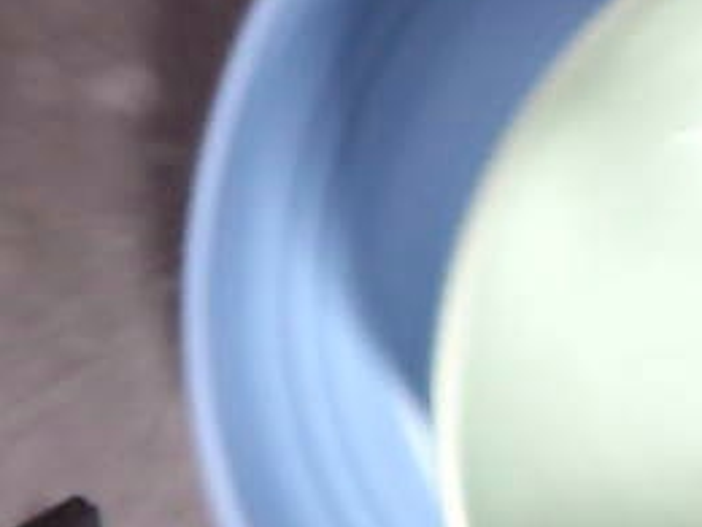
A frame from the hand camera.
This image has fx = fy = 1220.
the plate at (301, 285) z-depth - 0.197 m.
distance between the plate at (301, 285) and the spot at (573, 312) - 0.045 m.
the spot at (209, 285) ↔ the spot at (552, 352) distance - 0.057 m.
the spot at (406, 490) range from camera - 0.209 m.
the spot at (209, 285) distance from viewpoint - 0.184 m.
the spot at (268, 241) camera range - 0.191 m.
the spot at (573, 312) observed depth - 0.202 m.
